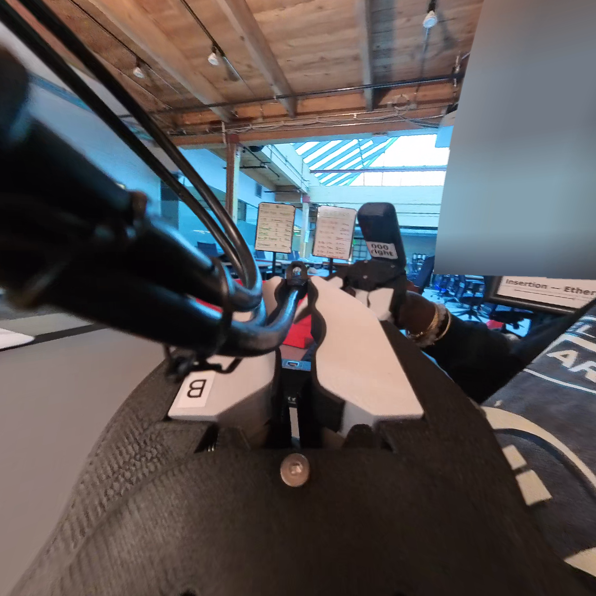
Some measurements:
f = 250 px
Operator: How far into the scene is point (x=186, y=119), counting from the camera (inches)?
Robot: 192.1 in.
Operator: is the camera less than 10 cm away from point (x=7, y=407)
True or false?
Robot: False.
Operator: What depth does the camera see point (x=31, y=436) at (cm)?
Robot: 22.0 cm.
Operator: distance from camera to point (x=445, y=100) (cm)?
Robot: 350.9 cm.
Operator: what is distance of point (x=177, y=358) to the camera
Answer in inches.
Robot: 3.0 in.
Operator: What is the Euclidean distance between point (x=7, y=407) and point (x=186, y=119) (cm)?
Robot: 615.6 cm.
